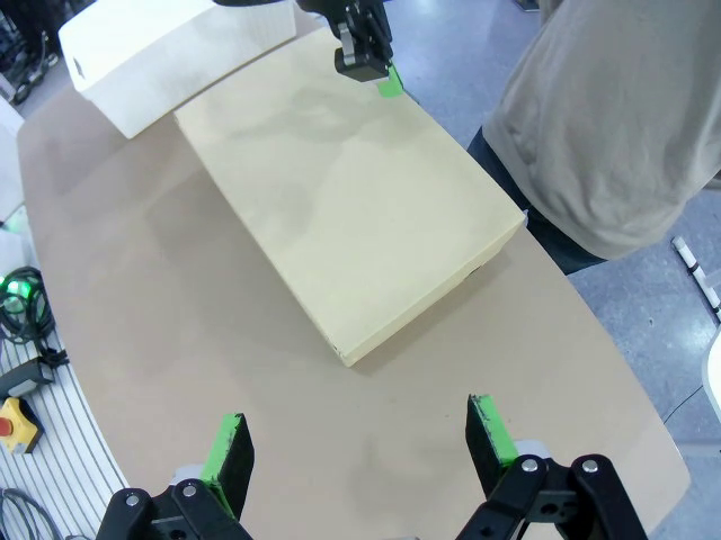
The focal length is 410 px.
Question: Where along the depth axis is the spot at (708, 320), counting from the camera?
Answer: 128.2 cm

Question: What is the depth separation between the spot at (211, 182) and the spot at (677, 291), the farther of the two?
Answer: 80.6 cm

Question: Pick the farther one: the spot at (297, 471) or the spot at (688, 430).
Answer: the spot at (688, 430)

Question: Not the pixel distance, the real one: how far is the spot at (708, 320) from the spot at (297, 471)?
Answer: 178.5 cm

Question: For this image, determine the depth of the spot at (348, 353).
Answer: 33.2 cm

Question: How far does the spot at (108, 101) lie from the point of view of this shot?
Answer: 46.3 cm

Question: Could you work out the distance between the spot at (211, 182) and the spot at (688, 430)?
Answer: 179.8 cm

